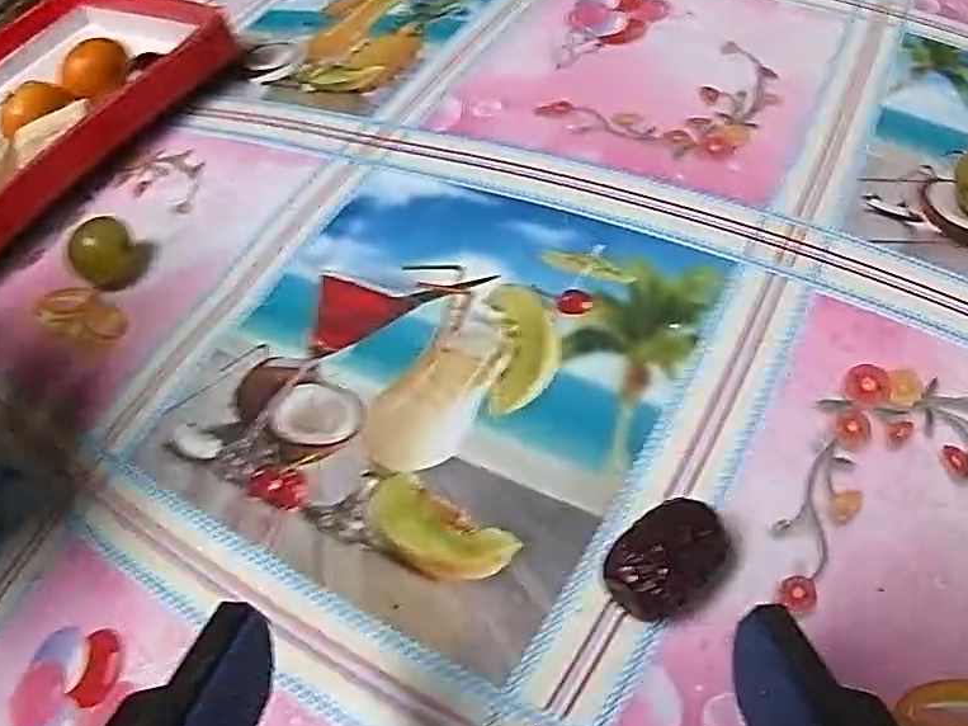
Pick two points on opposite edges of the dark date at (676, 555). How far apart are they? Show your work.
Physical size ≈ 2.7 cm
Edges: (623, 609), (719, 513)
Size in pixels = √((719 - 623)² + (609 - 513)²) = 136 px
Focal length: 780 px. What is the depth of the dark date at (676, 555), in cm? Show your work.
Depth = focal length × physical size / size in pixels = 780 × 2.7 / 136 = 15.5 cm
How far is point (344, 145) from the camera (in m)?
0.265
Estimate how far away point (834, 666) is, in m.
0.142
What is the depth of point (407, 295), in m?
0.218
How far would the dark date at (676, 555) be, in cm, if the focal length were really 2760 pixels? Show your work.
Depth = focal length × physical size / size in pixels = 2760 × 2.7 / 136 = 54.8 cm
